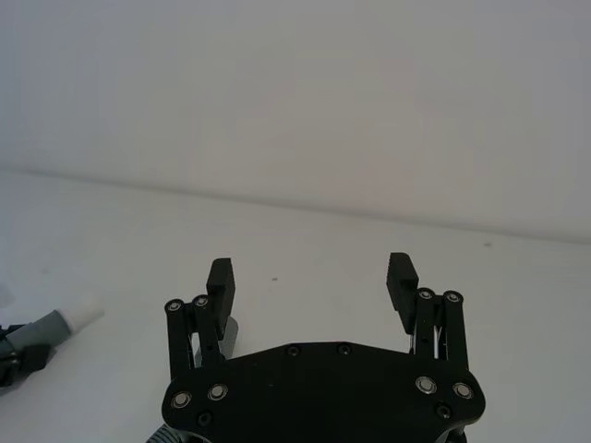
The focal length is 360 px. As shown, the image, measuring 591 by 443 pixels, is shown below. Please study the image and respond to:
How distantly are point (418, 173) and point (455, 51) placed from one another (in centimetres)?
14.1

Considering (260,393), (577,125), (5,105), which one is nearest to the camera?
(260,393)

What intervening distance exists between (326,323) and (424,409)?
24.9 cm

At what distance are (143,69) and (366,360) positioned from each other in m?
0.48

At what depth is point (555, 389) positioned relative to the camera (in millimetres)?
276

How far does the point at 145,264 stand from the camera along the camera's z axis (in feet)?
1.33

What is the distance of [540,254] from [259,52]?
0.41 m

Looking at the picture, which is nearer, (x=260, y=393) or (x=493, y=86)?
(x=260, y=393)

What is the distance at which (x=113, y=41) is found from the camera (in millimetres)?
450

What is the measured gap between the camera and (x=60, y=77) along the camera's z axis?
501mm

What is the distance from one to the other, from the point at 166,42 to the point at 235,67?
0.09m

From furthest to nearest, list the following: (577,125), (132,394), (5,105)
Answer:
(5,105)
(577,125)
(132,394)

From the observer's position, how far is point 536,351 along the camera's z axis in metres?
0.31

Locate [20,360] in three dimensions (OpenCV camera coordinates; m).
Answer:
(-0.208, 0.105, 0.271)

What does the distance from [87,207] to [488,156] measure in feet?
1.72

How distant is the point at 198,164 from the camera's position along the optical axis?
52.0 cm

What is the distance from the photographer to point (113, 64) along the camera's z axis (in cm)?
46.7

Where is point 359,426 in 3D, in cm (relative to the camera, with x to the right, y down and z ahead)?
(1.6, 5.2, 9.1)

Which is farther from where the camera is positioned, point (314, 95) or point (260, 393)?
point (314, 95)

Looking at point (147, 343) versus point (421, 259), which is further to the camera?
point (421, 259)

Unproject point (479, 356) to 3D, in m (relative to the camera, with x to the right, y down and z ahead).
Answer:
(0.155, 0.115, 0.306)

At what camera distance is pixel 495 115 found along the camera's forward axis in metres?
0.39

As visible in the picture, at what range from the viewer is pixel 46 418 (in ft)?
0.86
